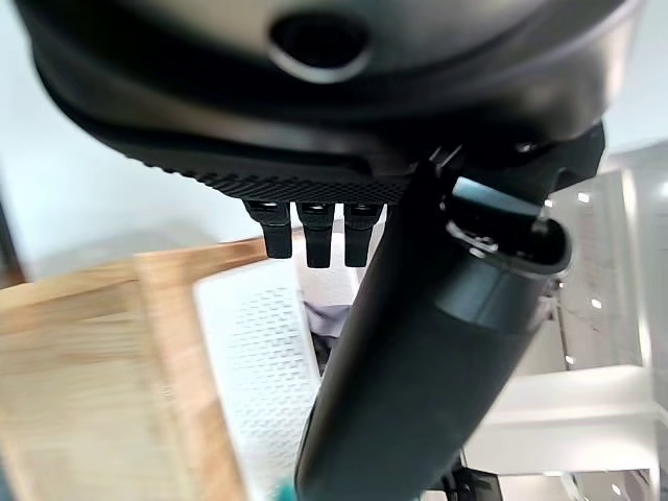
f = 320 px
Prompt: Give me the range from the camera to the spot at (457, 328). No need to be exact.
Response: 7 cm

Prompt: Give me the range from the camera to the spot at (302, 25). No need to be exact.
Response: 4 cm

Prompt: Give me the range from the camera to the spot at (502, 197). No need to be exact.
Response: 7 cm

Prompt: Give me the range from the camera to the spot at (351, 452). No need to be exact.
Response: 9 cm

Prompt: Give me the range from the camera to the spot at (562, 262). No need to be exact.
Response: 6 cm

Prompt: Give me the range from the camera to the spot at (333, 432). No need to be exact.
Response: 9 cm

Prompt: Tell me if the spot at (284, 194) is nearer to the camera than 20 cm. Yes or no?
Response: yes

